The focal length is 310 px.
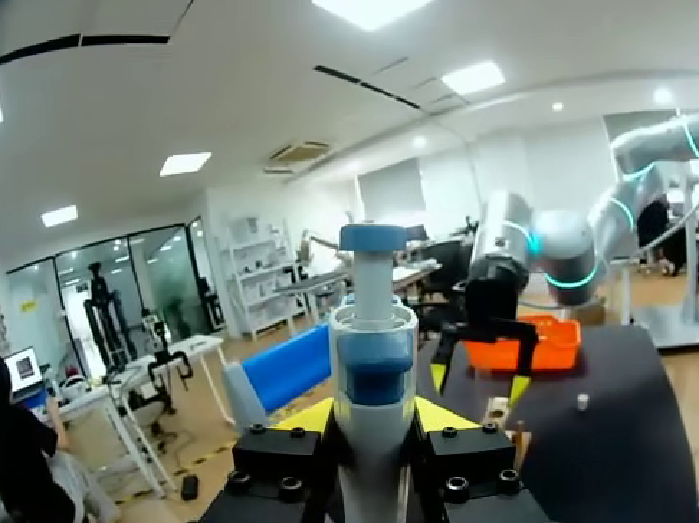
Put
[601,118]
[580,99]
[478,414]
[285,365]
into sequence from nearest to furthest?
[285,365], [478,414], [580,99], [601,118]

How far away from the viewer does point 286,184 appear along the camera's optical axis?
5.732 m

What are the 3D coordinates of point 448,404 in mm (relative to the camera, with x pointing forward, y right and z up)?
(567, 204, -299)

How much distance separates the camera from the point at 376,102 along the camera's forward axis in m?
3.162

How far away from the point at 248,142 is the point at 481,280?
3757 millimetres

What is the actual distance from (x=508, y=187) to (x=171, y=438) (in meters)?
5.740

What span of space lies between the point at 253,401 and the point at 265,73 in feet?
8.318

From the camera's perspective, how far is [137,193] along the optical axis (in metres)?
3.687

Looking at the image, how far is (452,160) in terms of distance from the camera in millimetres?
5291

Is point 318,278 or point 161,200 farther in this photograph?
point 161,200

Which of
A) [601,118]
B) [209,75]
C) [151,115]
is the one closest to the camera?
[209,75]

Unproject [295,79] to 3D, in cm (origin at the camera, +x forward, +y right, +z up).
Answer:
(231.7, -49.4, 160.3)

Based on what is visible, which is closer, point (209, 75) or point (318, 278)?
point (209, 75)

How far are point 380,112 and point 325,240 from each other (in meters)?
1.819

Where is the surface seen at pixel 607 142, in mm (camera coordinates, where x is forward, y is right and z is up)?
(3409, 4164, 2101)

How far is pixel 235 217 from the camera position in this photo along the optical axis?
16.130 feet

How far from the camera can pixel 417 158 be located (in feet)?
18.763

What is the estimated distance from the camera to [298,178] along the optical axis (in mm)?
5467

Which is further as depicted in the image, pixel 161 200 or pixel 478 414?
pixel 161 200

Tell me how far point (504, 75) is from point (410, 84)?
1078mm

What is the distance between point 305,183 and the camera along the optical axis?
19.826ft

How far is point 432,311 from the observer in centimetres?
195.8

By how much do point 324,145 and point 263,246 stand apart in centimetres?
199.2
